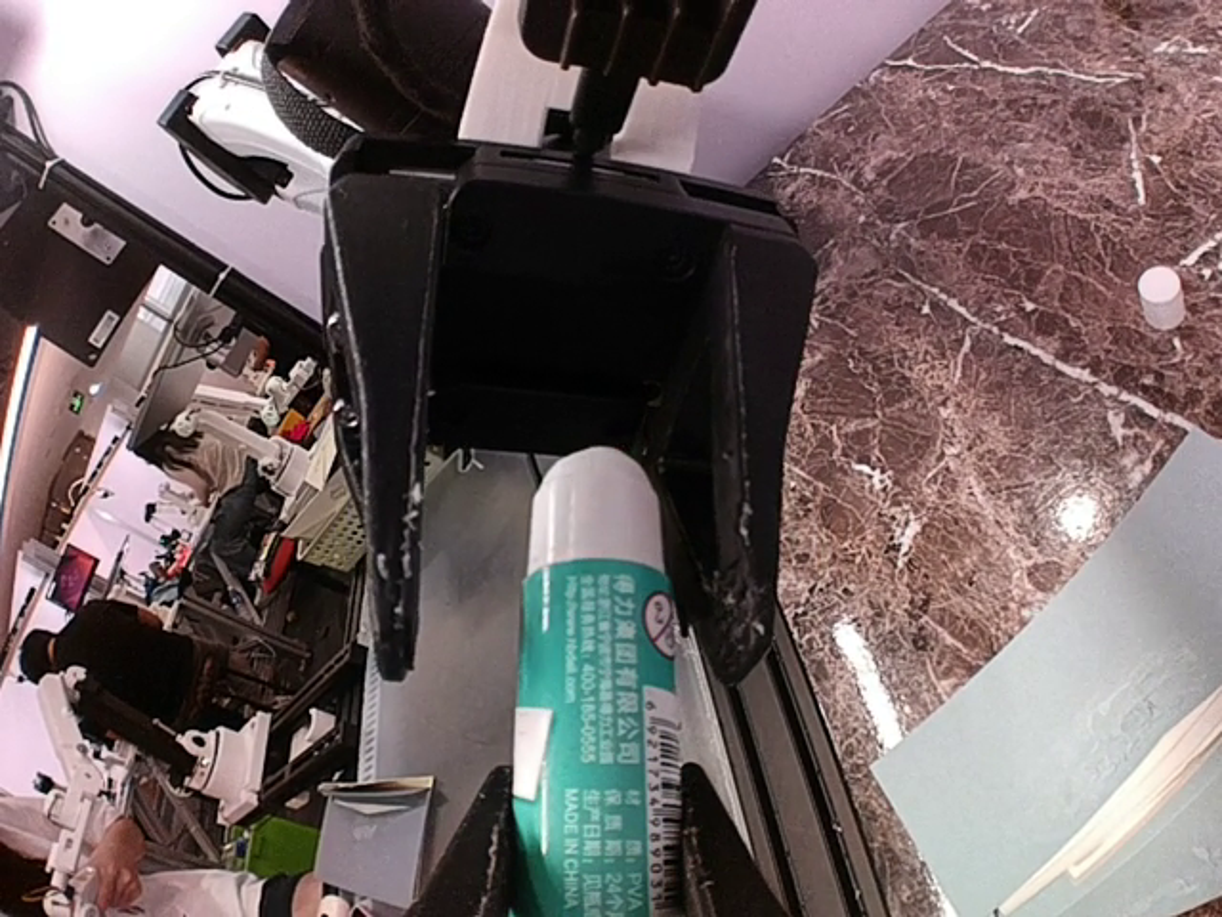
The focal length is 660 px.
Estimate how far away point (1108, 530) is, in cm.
22.7
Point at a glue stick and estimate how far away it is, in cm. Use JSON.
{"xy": [596, 744], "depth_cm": 7.6}
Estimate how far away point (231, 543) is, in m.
3.040
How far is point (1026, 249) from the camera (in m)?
0.323
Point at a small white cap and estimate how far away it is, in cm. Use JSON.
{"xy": [596, 511], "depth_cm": 9.5}
